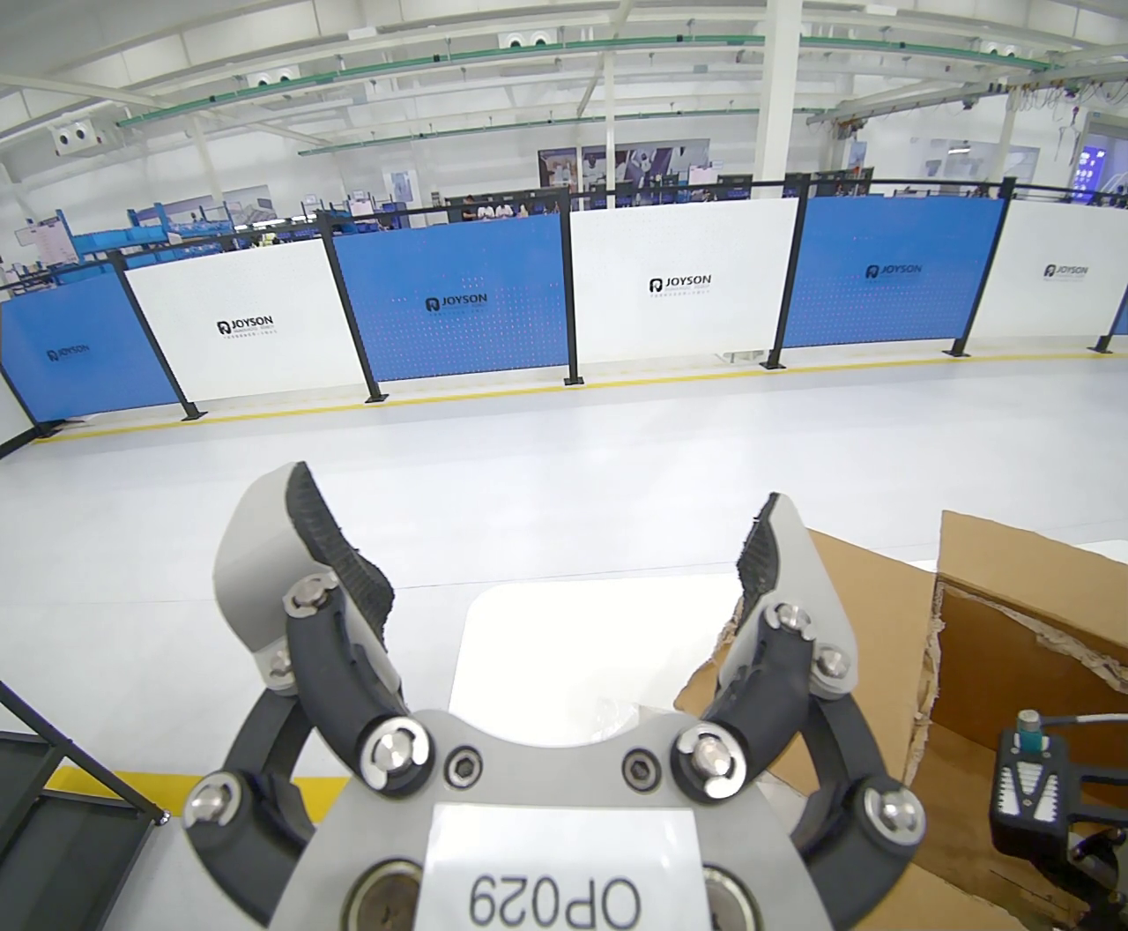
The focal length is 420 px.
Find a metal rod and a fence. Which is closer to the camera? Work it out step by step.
Metal rod: pixel (805, 195), depth ≈ 242.6 cm
Fence: pixel (377, 299), depth ≈ 267.3 cm
Compare the depths: 242.6 < 267.3
Answer: metal rod
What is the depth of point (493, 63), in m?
6.77
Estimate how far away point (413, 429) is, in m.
2.49
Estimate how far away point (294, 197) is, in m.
8.15
